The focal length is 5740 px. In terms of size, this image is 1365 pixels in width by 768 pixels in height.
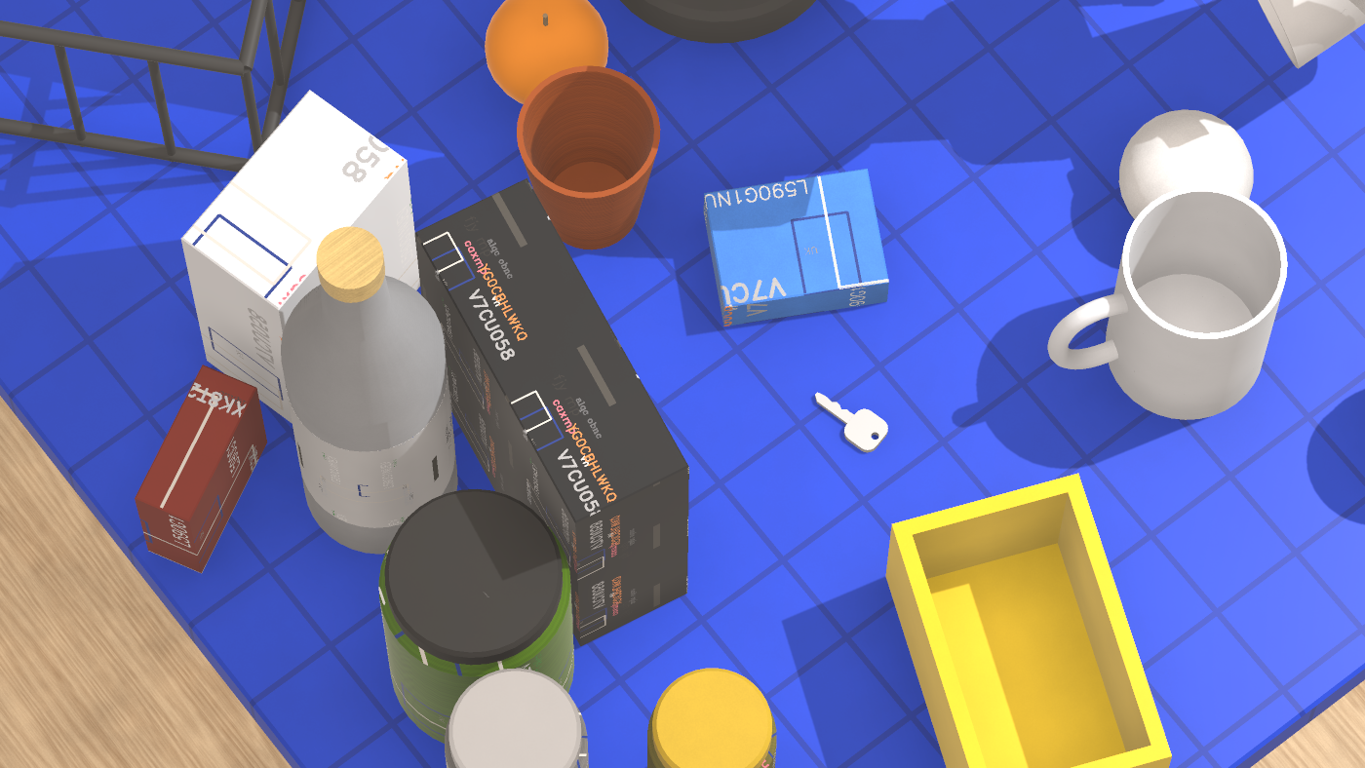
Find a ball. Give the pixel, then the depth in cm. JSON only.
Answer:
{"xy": [1183, 158], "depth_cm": 282.7}

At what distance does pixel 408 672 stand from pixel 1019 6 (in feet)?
1.628

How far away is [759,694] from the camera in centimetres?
266.2

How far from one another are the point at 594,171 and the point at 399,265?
0.424 ft

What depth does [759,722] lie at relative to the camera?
2.657 metres

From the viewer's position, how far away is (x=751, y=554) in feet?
9.267

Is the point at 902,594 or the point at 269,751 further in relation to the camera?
the point at 269,751

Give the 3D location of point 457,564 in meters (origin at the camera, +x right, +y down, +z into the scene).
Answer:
(-0.104, 0.084, 2.667)

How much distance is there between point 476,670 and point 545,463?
105 millimetres

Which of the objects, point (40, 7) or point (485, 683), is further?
point (40, 7)

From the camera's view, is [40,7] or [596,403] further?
[40,7]

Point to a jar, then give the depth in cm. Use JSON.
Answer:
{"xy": [472, 600], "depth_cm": 266.1}

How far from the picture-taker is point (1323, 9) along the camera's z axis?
277.3cm

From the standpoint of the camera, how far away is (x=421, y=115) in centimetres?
290.5

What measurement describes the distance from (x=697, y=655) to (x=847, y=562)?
0.088 metres

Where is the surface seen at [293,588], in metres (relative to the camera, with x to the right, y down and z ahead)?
(-0.191, 0.100, 2.818)

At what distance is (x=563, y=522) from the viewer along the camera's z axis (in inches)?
105.02

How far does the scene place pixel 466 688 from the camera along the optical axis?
8.817ft

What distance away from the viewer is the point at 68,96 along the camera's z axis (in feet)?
9.308
